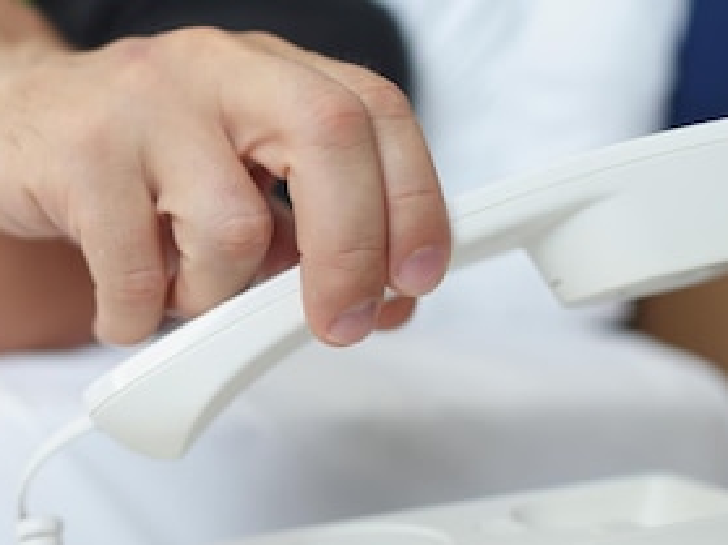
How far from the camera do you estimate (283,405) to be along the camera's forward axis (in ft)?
1.91

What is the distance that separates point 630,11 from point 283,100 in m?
0.45

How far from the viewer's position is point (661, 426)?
2.18 ft

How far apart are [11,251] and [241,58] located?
28 cm

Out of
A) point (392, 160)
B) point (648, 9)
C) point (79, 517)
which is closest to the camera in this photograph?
point (392, 160)

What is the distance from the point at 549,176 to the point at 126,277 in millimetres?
118

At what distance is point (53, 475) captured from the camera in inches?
20.9

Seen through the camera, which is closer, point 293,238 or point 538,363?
point 293,238

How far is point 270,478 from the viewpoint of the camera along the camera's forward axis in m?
0.57

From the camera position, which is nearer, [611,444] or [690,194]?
[690,194]

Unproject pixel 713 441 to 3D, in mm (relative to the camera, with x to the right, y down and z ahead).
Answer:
(156, 76, 675)

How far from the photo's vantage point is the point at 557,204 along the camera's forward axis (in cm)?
39

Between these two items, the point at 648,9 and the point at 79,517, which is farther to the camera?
the point at 648,9

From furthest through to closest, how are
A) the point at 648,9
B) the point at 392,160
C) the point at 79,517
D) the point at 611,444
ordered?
1. the point at 648,9
2. the point at 611,444
3. the point at 79,517
4. the point at 392,160

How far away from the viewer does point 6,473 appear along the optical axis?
20.9 inches

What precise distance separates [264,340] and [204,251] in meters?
0.03

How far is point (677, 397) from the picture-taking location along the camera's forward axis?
676 millimetres

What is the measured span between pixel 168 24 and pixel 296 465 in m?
0.18

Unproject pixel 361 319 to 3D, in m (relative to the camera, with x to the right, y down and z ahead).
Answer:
(0.00, 0.01, 0.38)

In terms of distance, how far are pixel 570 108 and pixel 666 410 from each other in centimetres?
20

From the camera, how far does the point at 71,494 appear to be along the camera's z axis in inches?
20.9

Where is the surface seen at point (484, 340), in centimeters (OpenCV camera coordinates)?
(6, 3, 75)

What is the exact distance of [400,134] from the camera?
0.37 metres
